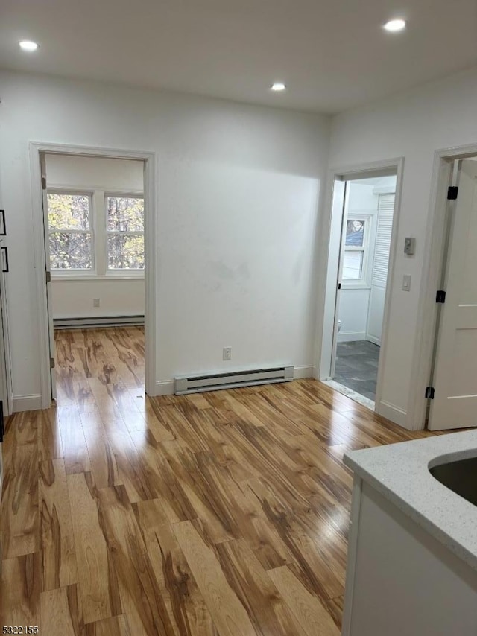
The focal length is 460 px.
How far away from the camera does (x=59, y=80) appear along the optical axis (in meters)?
3.43

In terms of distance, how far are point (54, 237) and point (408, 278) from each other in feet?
16.8

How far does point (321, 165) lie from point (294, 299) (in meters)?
1.33

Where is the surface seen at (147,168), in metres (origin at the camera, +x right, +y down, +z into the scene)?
(-0.76, -1.25, 3.81)

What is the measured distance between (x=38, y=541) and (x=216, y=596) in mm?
936

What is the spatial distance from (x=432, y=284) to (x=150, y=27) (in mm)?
2530

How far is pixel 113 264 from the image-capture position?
23.1 feet

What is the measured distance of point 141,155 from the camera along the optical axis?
12.3 ft

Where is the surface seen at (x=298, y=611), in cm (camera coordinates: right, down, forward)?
(25, 120, 186)

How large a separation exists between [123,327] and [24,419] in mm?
3436

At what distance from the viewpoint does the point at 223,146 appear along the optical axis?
158 inches

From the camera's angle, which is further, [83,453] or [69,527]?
[83,453]

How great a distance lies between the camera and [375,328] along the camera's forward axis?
649 cm

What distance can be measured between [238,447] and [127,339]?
11.1ft

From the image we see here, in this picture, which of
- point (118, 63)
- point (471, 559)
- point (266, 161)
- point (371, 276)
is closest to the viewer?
point (471, 559)

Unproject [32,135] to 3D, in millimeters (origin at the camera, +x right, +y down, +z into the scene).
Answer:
(-1551, -1372, 3428)

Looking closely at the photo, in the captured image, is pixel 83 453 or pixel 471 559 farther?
pixel 83 453

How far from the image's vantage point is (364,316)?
6598mm

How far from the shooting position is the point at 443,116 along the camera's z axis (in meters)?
3.21

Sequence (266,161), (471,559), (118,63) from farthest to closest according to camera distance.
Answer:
(266,161), (118,63), (471,559)

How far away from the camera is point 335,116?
14.1ft

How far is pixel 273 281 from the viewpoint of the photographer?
4461 mm

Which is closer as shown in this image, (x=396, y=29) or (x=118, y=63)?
(x=396, y=29)
